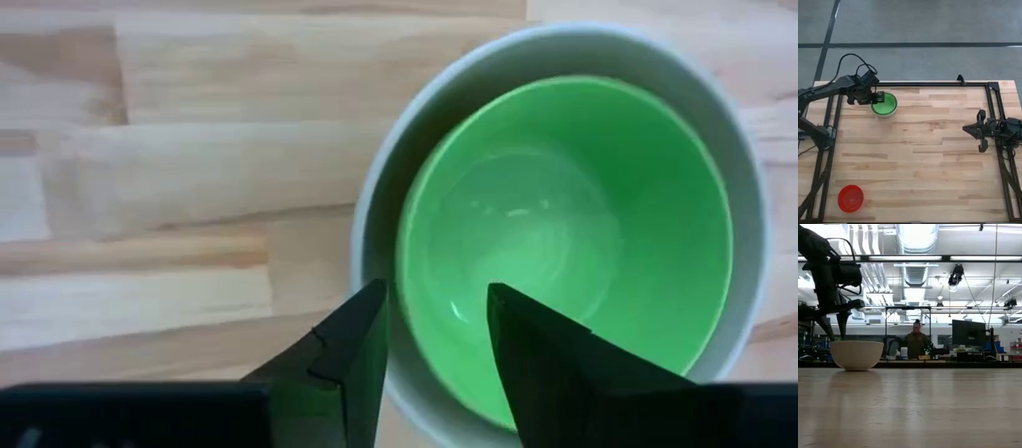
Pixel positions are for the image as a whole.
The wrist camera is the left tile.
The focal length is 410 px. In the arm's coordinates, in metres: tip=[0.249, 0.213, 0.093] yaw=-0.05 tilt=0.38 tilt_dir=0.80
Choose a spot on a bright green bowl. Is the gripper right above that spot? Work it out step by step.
Bright green bowl: pixel (563, 236)
Going straight down, the gripper lands at: (376, 256)
Error right in the picture: about 0.079 m
Error up in the picture: about 0.009 m
Picture right, in the arm's axes = (cos(yaw), sin(yaw)) = (cos(-0.05), sin(-0.05)) = (0.999, -0.050)
Picture up, in the arm's axes = (-sin(yaw), cos(yaw)) = (0.050, 0.999)
Move = error right * picture right + error up * picture up = 0.079 * (0.999, -0.050) + 0.009 * (0.050, 0.999) = (0.079, 0.005) m
Goal = tip + move = (0.249, 0.213) + (0.079, 0.005) = (0.328, 0.218) m
Length of the move = sqrt(0.079^2 + 0.005^2) = 0.079 m
Lined up (within 0.02 m)? 0.079 >= 0.02, so no
